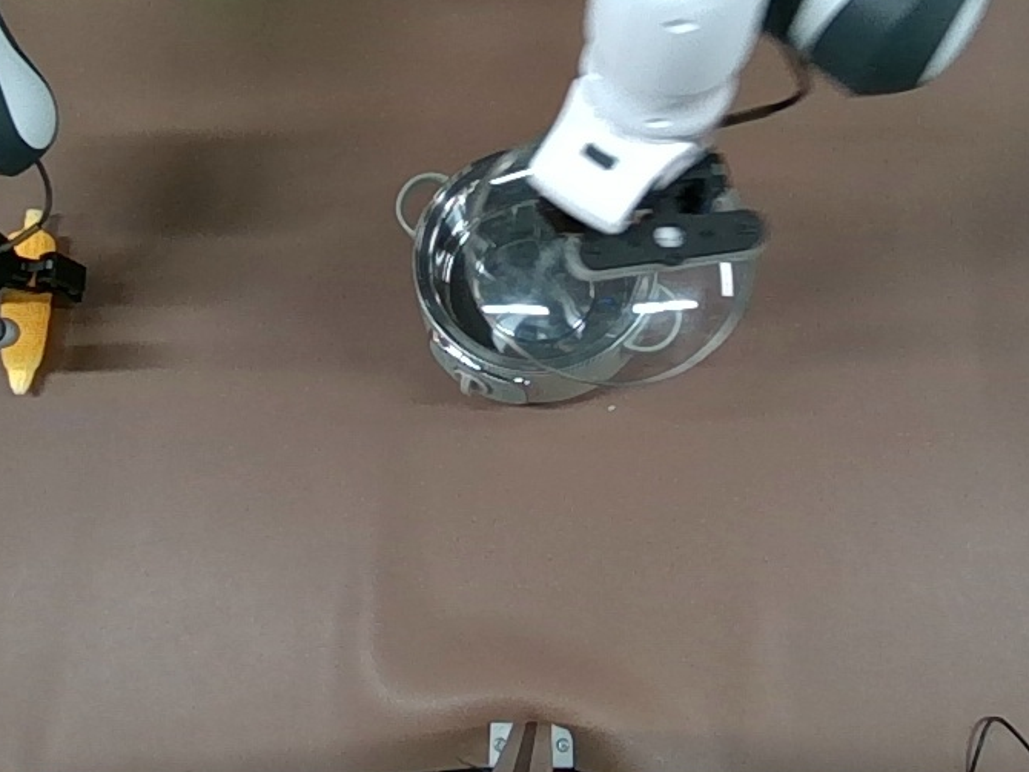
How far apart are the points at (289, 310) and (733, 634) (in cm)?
57.0
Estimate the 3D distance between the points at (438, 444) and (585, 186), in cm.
54.7
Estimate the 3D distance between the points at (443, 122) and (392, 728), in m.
0.646
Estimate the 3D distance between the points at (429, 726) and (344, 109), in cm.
67.4
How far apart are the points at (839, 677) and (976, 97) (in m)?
0.669
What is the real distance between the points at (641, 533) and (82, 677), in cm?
56.4
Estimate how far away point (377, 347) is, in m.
1.095
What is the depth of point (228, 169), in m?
1.175
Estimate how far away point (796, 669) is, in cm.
97.4
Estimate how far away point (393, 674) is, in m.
0.970
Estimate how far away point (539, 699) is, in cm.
94.7
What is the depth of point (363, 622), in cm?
98.7
